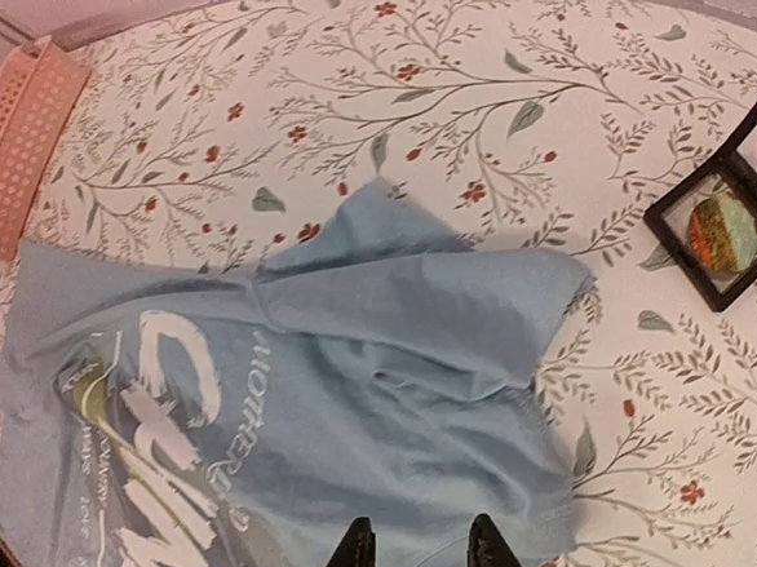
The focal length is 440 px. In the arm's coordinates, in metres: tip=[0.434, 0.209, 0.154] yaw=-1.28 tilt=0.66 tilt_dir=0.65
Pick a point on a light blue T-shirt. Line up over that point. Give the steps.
Light blue T-shirt: at (324, 375)
Spot straight below the gripper: (487, 447)
Error right in the picture ≈ -0.096 m
Error up in the picture ≈ 0.040 m
Picture right, in the arm's axes = (cos(yaw), sin(yaw)) = (cos(-1.28), sin(-1.28)) = (0.287, -0.958)
Picture up, in the arm's axes = (-sin(yaw), cos(yaw)) = (0.958, 0.287)
Move = error right * picture right + error up * picture up = -0.096 * (0.287, -0.958) + 0.040 * (0.958, 0.287) = (0.011, 0.103) m
New position = tip + move = (0.434, 0.209) + (0.011, 0.103) = (0.445, 0.312) m
Distance to move = sqrt(0.011^2 + 0.103^2) = 0.104 m
Lined up to begin with (within 0.02 m)? 0.104 >= 0.02, so no
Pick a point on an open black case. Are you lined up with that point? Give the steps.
Open black case: at (681, 262)
Spot straight below the gripper: (487, 447)
Error right in the picture ≈ 0.112 m
Error up in the picture ≈ 0.093 m
Picture right, in the arm's axes = (cos(yaw), sin(yaw)) = (cos(-1.28), sin(-1.28)) = (0.287, -0.958)
Picture up, in the arm's axes = (-sin(yaw), cos(yaw)) = (0.958, 0.287)
Move = error right * picture right + error up * picture up = 0.112 * (0.287, -0.958) + 0.093 * (0.958, 0.287) = (0.121, -0.081) m
New position = tip + move = (0.434, 0.209) + (0.121, -0.081) = (0.555, 0.128) m
Distance to move = sqrt(0.121^2 + (-0.081)^2) = 0.146 m
Lined up (within 0.02 m)? 0.146 >= 0.02, so no
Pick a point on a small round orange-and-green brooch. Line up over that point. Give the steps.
Small round orange-and-green brooch: at (722, 233)
Spot straight below the gripper: (487, 447)
Error right in the picture ≈ 0.136 m
Error up in the picture ≈ 0.105 m
Picture right, in the arm's axes = (cos(yaw), sin(yaw)) = (cos(-1.28), sin(-1.28)) = (0.287, -0.958)
Picture up, in the arm's axes = (-sin(yaw), cos(yaw)) = (0.958, 0.287)
Move = error right * picture right + error up * picture up = 0.136 * (0.287, -0.958) + 0.105 * (0.958, 0.287) = (0.140, -0.100) m
New position = tip + move = (0.434, 0.209) + (0.140, -0.100) = (0.574, 0.109) m
Distance to move = sqrt(0.140^2 + (-0.100)^2) = 0.172 m
Lined up to begin with (within 0.02 m)? 0.172 >= 0.02, so no
